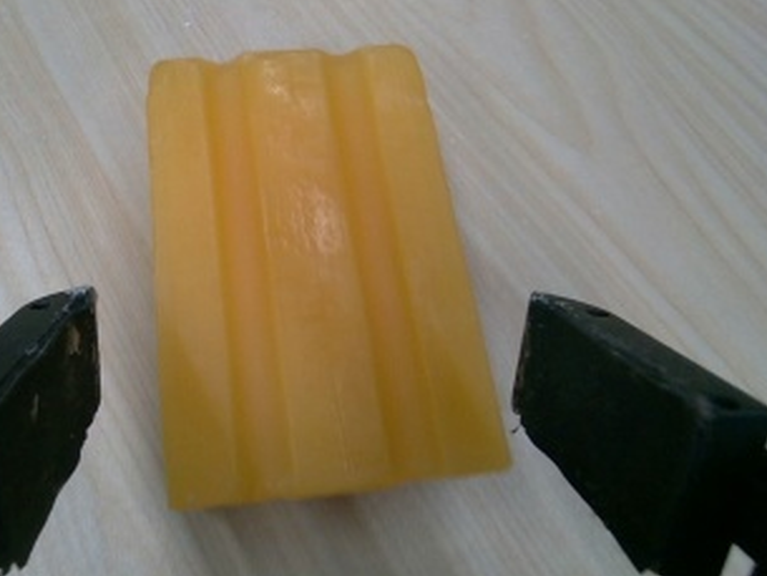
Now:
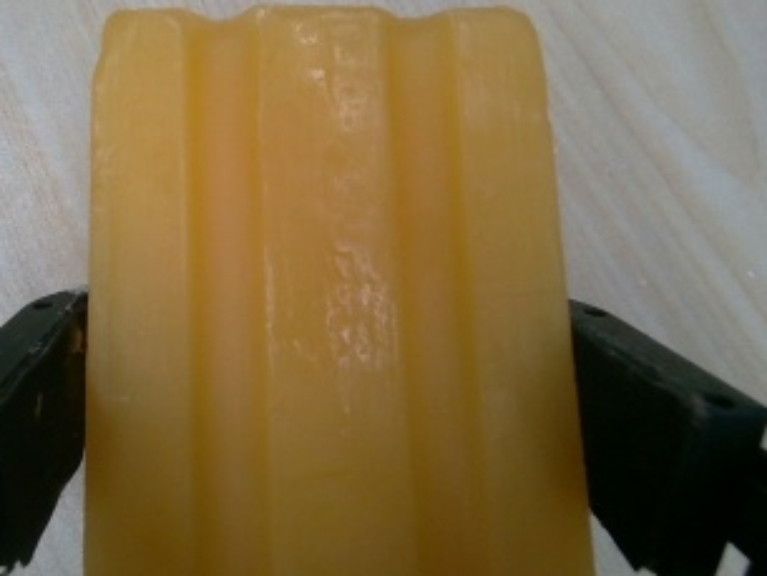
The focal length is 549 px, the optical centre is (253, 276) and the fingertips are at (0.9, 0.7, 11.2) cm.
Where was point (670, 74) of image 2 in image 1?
[523, 89]
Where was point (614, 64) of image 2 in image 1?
[486, 85]
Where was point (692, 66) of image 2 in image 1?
[538, 83]
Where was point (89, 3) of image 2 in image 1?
[127, 70]
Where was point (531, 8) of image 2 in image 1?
[425, 53]
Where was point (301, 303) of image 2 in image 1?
[284, 216]
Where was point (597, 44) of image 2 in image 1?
[472, 73]
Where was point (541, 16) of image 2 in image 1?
[433, 58]
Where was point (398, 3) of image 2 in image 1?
[329, 46]
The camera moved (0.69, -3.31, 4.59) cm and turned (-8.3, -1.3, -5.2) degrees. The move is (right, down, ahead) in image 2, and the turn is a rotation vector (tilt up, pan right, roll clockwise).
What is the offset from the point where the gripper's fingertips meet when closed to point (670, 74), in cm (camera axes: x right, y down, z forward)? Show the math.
Same point in image 1: (523, 89)
Lens distortion: small
Corrected for the turn = (523, 89) rotated by (8.3, 1.3, 5.2) degrees = (576, 21)
Parallax in x = 576 - 670 = -94 px
Pixels from centre = 576 - 253 = 323 px
Depth = (focal length * move right - pixels from centre * move ahead) / parallax = (549 * 0.69 - 323 * 4.59) / (-94) = (378.81 - 1482.57) / (-94) = -1103.76 / (-94) = 11.7 cm
Right of the camera = (x - centre x) * depth / focal length = (670 - 253) * 11.7 / 549 = 8.9 cm
Down from the camera = (y - centre y) * depth / focal length = (74 - 276) * 11.7 / 549 = -4.3 cm
From the fingertips = (right, down, depth) - fingertips = (8.9, -4.3, 11.7) - (0.9, 0.7, 11.2) = (8.0, -5.0, 0.5) cm
If I closed now, would that point be between the fingertips? no
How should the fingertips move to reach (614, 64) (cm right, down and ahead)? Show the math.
Same point in image 1: (486, 85)
Lens distortion: small
Corrected for the turn = (486, 85) rotated by (8.3, 1.3, 5.2) degrees = (537, 13)
Parallax in x = 537 - 614 = -77 px
Pixels from centre = 537 - 253 = 284 px
Depth = (focal length * move right - pixels from centre * move ahead) / parallax = (549 * 0.69 - 284 * 4.59) / (-77) = (378.81 - 1303.56) / (-77) = -924.75 / (-77) = 12.0 cm
Right of the camera = (x - centre x) * depth / focal length = (614 - 253) * 12.0 / 549 = 7.9 cm
Down from the camera = (y - centre y) * depth / focal length = (64 - 276) * 12.0 / 549 = -4.6 cm
From the fingertips = (right, down, depth) - fingertips = (7.9, -4.6, 12.0) - (0.9, 0.7, 11.2) = (7.0, -5.3, 0.8) cm
If I closed now, would that point be between the fingertips? no
